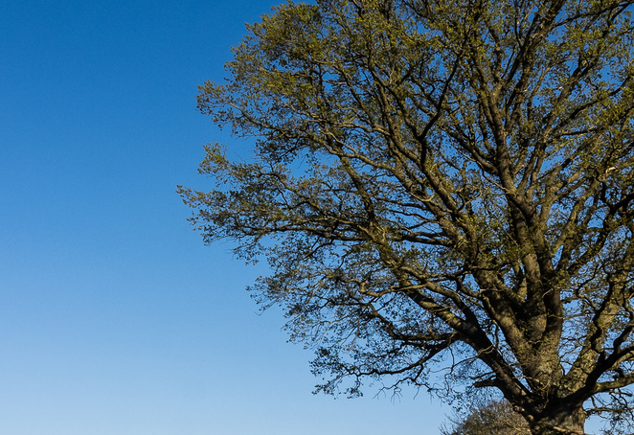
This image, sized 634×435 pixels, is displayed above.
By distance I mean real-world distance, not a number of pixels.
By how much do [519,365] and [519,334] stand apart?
2.17ft

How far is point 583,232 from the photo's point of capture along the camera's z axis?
13707 millimetres

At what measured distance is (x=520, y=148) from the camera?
52.4ft

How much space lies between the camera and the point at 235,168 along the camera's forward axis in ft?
52.1

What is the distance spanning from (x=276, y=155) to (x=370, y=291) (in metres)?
4.09

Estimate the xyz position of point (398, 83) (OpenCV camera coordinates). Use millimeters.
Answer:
(1725, -2844, 15228)

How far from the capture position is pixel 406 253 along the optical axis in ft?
49.0

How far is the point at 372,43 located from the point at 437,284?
17.6ft

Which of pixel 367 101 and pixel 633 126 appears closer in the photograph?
pixel 633 126

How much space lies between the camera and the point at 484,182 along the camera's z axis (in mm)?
15237

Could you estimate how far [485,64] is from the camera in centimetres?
1540

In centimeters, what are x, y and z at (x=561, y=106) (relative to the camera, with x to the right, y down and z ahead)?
(547, -241, 1605)

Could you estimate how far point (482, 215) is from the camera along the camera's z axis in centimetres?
1408

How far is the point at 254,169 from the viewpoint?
51.9ft

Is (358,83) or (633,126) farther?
(358,83)

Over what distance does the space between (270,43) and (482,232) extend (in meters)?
6.38

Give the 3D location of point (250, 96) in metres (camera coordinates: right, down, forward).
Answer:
(-1.65, -2.82, 16.24)

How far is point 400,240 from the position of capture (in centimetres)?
1518

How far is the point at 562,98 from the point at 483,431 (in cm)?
1592

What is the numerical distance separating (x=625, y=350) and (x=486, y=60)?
6816 millimetres
